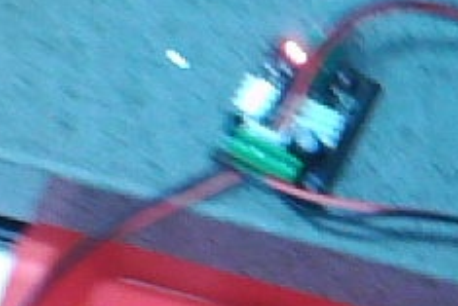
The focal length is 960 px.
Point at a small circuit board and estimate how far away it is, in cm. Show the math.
Location: (303, 151)
Opposite edges: (238, 86), (352, 143)
Size in the image = √((352 - 238)² + (143 - 86)²) = 127 px
Actual size ≈ 3.7 cm
Distance = focal length · actual size / size in the image = 960 · 3.7 / 127 = 28.0 cm
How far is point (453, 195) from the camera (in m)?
0.277
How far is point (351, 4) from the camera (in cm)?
30.6
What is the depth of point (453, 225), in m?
0.274
